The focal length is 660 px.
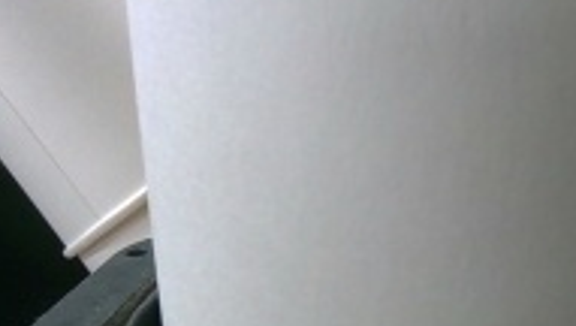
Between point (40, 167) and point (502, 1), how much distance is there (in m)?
0.227

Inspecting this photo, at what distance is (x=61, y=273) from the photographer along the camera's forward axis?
141.1cm

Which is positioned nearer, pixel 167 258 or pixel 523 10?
pixel 523 10

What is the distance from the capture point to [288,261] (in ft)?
0.186

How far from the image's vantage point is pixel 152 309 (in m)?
0.081

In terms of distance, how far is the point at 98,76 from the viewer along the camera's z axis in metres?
0.244

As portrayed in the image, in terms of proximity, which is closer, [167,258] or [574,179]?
[574,179]

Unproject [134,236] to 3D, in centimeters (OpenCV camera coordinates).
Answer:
(-5.2, 2.6, 24.2)

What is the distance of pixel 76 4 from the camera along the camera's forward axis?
24.8cm

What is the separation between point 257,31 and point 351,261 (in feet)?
0.064

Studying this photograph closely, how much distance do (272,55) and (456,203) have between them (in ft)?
0.061

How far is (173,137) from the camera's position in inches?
2.49

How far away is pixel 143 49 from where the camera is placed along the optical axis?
66 millimetres

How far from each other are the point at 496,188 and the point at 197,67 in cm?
2.7

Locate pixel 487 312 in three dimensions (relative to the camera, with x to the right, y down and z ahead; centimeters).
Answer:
(1.6, 1.2, 5.1)

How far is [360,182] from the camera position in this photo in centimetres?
5.2

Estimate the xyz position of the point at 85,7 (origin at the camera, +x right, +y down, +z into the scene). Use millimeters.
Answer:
(-68, -53, 249)

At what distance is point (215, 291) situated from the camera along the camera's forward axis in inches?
2.47

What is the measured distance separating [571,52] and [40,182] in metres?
0.232
